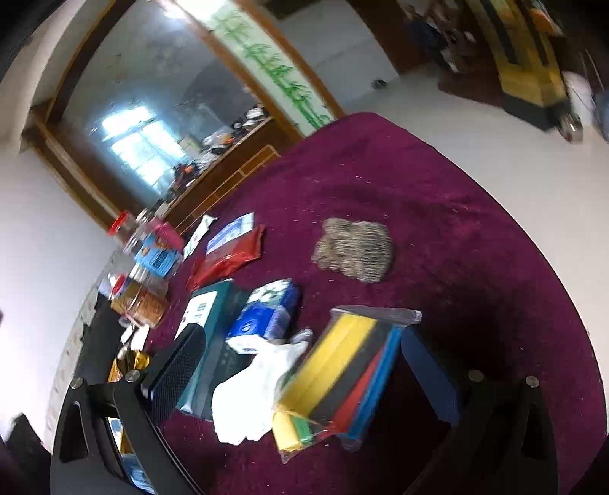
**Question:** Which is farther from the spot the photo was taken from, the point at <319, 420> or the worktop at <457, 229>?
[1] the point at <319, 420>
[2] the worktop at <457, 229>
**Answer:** [2] the worktop at <457, 229>

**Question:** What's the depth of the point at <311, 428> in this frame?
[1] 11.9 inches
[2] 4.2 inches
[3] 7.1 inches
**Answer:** [2] 4.2 inches

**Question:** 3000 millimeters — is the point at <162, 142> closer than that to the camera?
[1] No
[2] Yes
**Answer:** [2] Yes

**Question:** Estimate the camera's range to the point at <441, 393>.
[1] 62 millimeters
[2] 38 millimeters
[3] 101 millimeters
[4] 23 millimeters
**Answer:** [1] 62 millimeters

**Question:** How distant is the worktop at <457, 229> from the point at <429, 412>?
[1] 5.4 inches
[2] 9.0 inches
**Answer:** [1] 5.4 inches

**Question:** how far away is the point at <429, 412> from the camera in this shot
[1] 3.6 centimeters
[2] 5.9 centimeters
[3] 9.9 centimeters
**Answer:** [3] 9.9 centimeters

